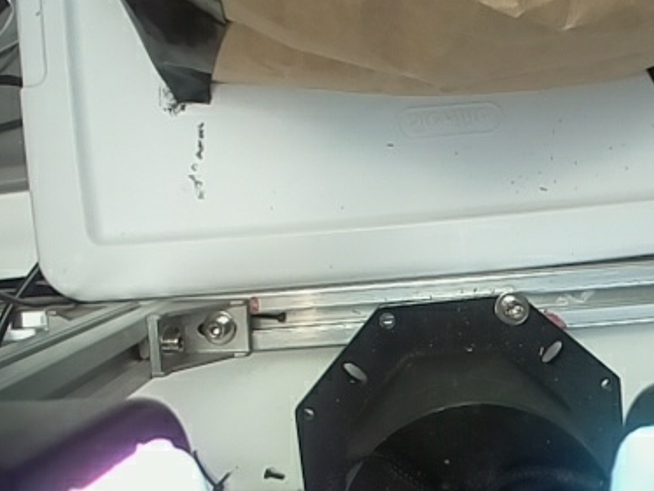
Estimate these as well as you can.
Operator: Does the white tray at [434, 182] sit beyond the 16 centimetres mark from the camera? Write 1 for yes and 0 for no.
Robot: 1
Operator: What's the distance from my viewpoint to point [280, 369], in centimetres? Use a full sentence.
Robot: Point [280, 369] has a depth from the camera of 29.7 centimetres.
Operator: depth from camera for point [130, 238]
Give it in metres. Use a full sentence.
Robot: From the viewpoint of this photo, point [130, 238] is 0.302 metres away.
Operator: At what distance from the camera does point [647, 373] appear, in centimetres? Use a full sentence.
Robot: Measured from the camera, point [647, 373] is 26.7 centimetres away.
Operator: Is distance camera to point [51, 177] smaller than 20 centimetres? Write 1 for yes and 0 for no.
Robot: 0
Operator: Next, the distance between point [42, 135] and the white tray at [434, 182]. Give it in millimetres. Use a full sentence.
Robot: Point [42, 135] and the white tray at [434, 182] sit about 204 millimetres from each other.
